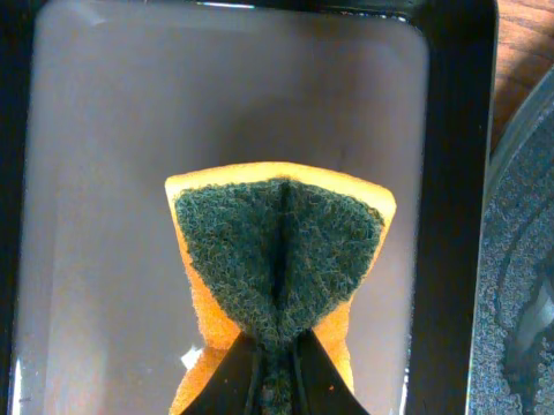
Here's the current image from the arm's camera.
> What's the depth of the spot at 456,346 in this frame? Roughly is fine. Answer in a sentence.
Measured from the camera, the spot at 456,346 is 15 centimetres away.
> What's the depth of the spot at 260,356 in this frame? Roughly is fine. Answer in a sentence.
Measured from the camera, the spot at 260,356 is 8 centimetres away.
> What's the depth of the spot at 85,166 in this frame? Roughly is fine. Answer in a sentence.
Measured from the camera, the spot at 85,166 is 16 centimetres away.
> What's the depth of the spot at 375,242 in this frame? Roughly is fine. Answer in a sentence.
Measured from the camera, the spot at 375,242 is 9 centimetres away.
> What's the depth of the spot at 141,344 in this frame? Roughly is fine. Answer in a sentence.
Measured from the camera, the spot at 141,344 is 16 centimetres away.
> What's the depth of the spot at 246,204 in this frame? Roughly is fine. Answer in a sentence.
Measured from the camera, the spot at 246,204 is 9 centimetres away.
